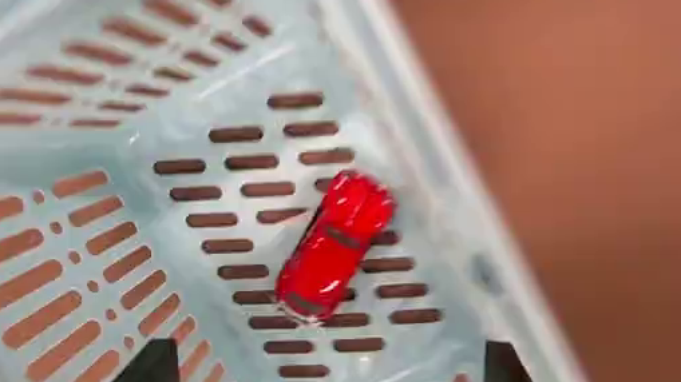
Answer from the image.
The gripper, to aim squarely at the red toy car seen at (x=357, y=206), must move in the image up.
The lateral shift required before the jaws line up with the red toy car seen at (x=357, y=206) is 0.1 inches right.
